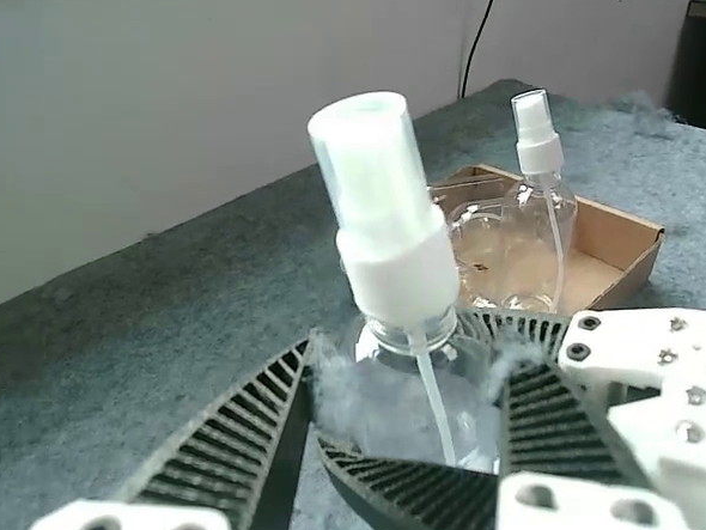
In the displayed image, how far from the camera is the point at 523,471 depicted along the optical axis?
0.281ft

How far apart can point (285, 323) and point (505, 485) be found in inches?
12.15

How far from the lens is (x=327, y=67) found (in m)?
0.536

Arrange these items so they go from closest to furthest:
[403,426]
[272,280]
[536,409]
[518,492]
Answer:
[518,492]
[536,409]
[403,426]
[272,280]

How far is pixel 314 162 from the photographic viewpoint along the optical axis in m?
0.573

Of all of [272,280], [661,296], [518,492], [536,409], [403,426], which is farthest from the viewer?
[272,280]

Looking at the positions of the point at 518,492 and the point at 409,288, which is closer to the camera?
the point at 518,492

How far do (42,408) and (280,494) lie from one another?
0.305 metres

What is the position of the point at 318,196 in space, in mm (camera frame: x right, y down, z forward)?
(-33, -65, 516)

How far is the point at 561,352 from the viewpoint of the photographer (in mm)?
133

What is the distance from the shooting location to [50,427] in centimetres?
32.4

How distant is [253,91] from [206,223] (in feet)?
0.420

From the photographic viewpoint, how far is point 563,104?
634 mm

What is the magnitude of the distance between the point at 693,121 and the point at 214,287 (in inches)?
45.99

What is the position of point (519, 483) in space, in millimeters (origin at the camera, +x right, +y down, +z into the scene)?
(24, 31, 78)

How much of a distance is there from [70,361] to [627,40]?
94.4 centimetres

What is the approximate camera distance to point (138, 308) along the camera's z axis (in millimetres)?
408

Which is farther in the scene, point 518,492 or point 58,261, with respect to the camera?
point 58,261

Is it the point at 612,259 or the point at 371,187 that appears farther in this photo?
the point at 612,259

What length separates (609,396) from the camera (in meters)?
0.122

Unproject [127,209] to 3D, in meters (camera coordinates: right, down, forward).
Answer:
(-0.194, -0.047, 0.465)

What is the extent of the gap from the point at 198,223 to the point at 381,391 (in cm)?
40.4

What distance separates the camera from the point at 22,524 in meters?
0.275
